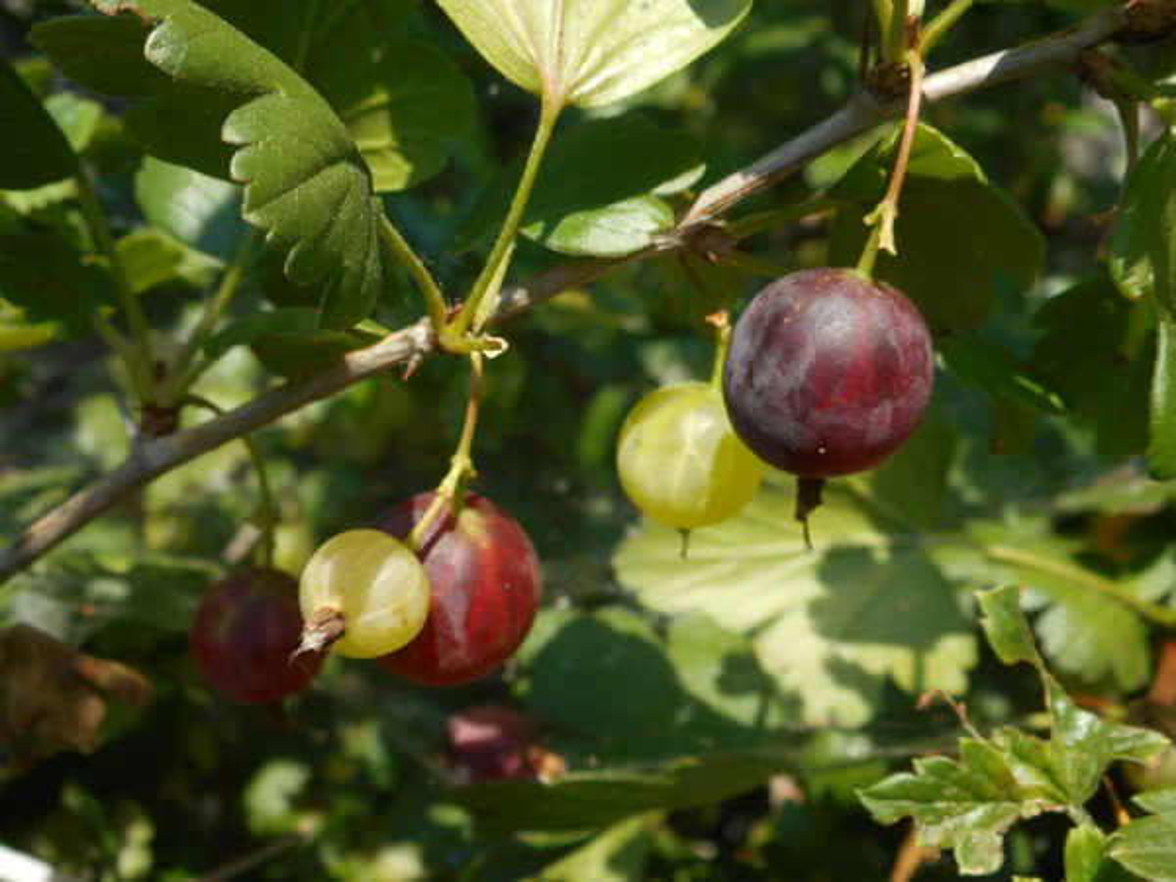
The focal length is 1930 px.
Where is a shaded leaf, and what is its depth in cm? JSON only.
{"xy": [620, 792], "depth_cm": 19.3}
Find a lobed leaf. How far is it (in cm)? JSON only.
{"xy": [594, 189], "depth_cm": 16.5}
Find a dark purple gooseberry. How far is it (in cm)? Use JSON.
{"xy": [828, 375], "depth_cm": 14.1}
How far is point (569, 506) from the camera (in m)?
0.28
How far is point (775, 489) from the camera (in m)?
0.24
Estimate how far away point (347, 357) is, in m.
0.16
